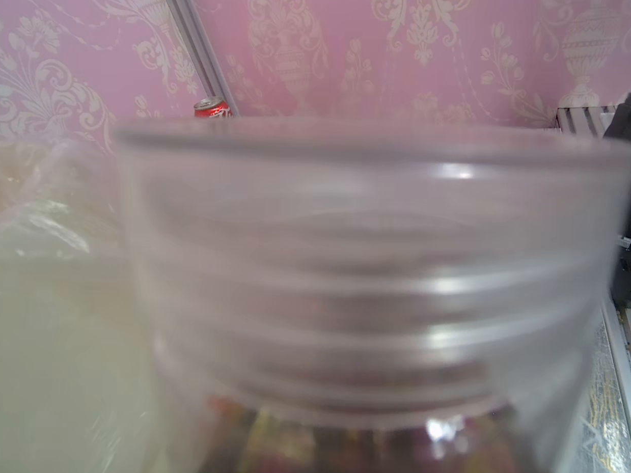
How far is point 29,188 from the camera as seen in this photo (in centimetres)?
12.8

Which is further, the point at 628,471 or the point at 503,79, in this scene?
the point at 503,79

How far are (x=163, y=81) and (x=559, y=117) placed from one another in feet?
2.513

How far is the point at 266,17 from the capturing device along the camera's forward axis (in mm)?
694

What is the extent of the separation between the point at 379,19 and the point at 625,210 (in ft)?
1.644

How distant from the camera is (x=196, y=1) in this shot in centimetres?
73.6

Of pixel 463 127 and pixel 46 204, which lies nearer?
pixel 46 204

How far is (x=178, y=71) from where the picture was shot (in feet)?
2.517

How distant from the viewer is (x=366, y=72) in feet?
2.216

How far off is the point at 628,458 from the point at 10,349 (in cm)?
35.7

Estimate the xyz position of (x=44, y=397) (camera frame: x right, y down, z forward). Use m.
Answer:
(-0.078, 0.044, 0.119)

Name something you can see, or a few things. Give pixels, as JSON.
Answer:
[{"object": "jar", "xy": [375, 240]}]

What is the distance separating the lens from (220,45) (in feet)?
2.555

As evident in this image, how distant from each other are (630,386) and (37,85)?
0.801m

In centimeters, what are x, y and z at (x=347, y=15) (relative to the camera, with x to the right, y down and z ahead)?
(6.1, -38.9, 62.5)

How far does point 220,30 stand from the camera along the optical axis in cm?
75.5

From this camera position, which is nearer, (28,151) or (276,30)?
(28,151)

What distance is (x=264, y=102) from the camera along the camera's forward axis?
82.7 cm
